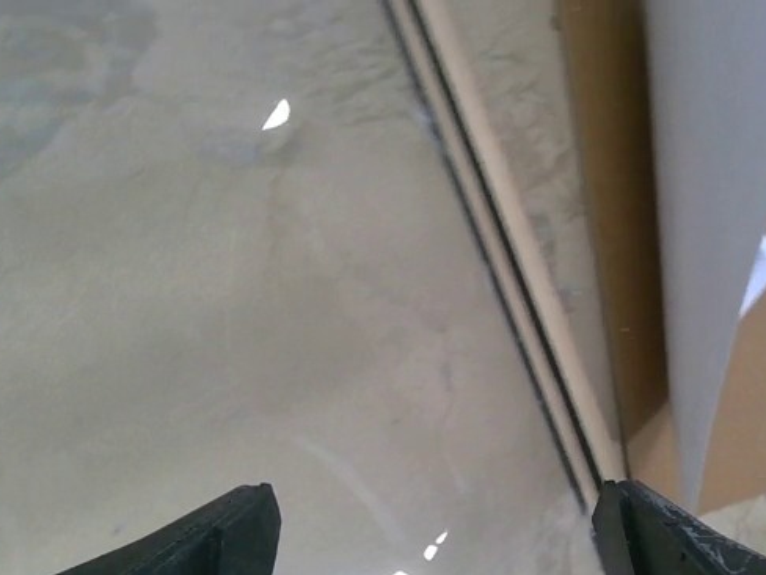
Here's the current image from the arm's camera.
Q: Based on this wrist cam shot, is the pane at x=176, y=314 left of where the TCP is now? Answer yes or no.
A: Yes.
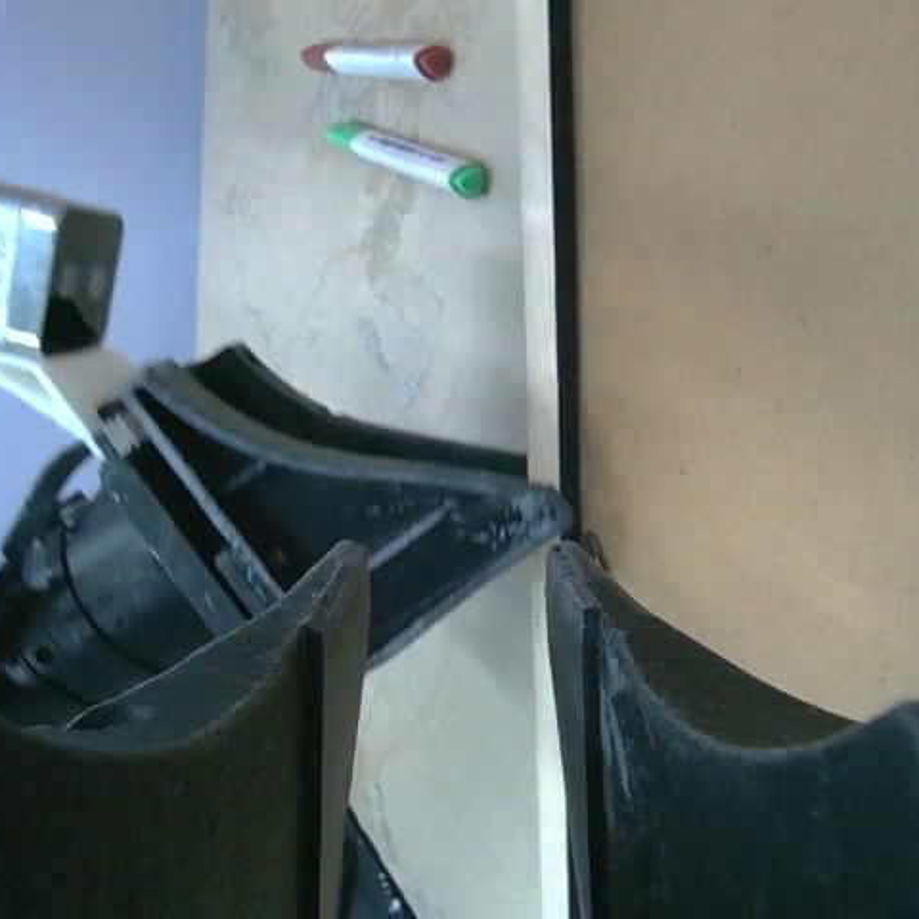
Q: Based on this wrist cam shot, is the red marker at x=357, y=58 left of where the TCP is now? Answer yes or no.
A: Yes.
